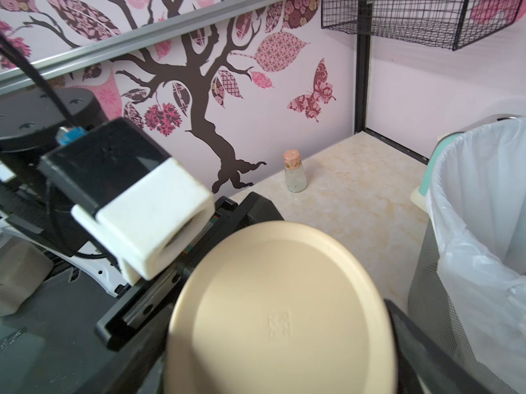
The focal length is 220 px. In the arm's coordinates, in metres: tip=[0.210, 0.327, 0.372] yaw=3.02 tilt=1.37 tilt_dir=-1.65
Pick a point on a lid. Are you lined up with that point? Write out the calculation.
Lid: at (280, 307)
Where the gripper would land if it went straight down: (281, 315)
Offset right in the picture ≈ 0.003 m
Offset up in the picture ≈ -0.006 m, ignoring height (the point only appears above the landing spot because of the viewpoint)
Picture right, in the arm's axes = (cos(yaw), sin(yaw)) = (cos(3.02), sin(3.02)) = (-0.993, 0.121)
Picture up, in the arm's axes = (-sin(yaw), cos(yaw)) = (-0.121, -0.993)
Move = offset right × picture right + offset up × picture up = 0.003 × (-0.993, 0.121) + (-0.006) × (-0.121, -0.993) = (-0.002, 0.006) m
Goal = tip + move = (0.210, 0.327) + (-0.002, 0.006) = (0.208, 0.333) m
Distance to move = √((-0.002)² + 0.006²) = 0.006 m
Lined up (within 0.02 m)? 0.006 < 0.02, so yes
